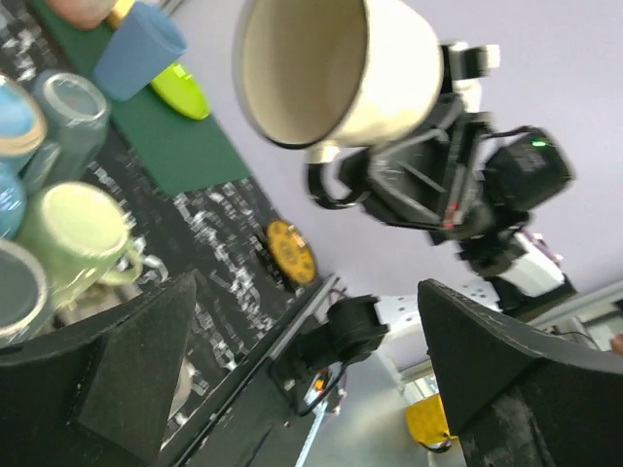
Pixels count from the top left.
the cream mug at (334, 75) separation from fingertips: 132 mm
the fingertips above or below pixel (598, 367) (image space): above
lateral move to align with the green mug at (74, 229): left: 191 mm
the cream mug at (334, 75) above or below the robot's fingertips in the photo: above
